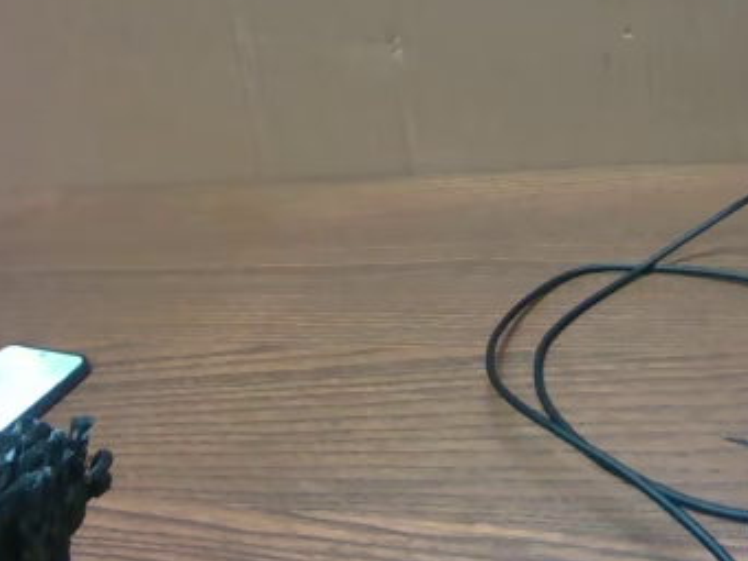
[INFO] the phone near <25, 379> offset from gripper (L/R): 24.4 centimeters to the left
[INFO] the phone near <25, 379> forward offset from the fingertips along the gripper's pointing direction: 26.6 centimeters
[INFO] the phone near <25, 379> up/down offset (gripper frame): 20.2 centimeters down
